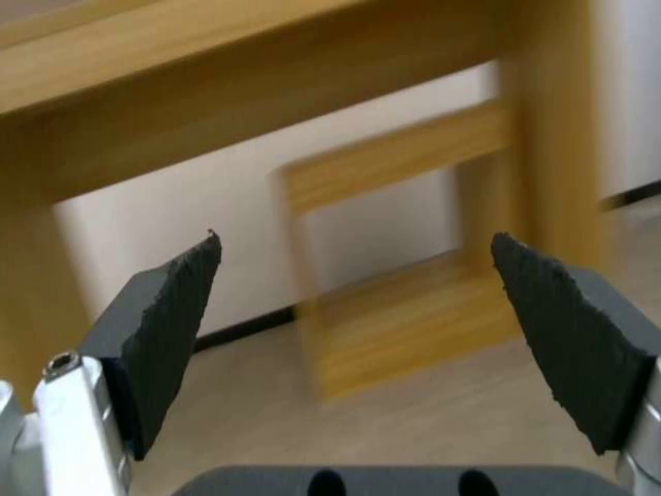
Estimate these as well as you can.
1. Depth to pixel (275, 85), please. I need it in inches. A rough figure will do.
36 inches.
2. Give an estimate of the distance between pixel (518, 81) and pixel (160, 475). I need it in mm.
1118 millimeters.
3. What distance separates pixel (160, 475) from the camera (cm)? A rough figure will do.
80 centimeters.
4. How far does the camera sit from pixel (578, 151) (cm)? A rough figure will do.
67 centimeters.
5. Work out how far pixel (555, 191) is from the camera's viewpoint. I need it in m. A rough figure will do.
0.75 meters.
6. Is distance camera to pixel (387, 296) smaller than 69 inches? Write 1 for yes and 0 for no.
1
